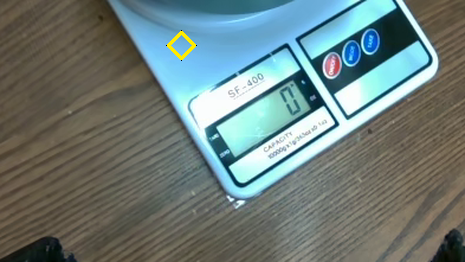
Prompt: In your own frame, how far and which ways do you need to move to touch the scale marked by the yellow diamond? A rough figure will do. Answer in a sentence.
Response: Go 4 centimeters left, 2 centimeters up and 14 centimeters forward.

